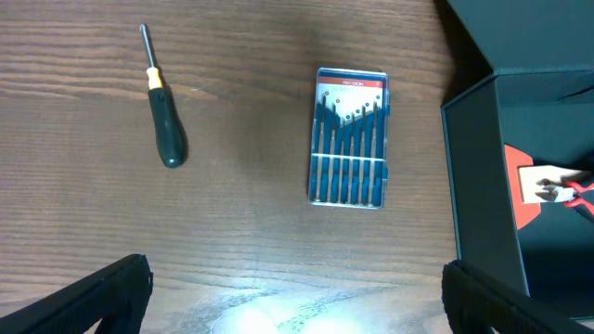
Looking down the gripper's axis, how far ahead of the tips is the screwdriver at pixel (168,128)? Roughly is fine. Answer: 191 millimeters
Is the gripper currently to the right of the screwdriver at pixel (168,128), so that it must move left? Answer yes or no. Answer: yes
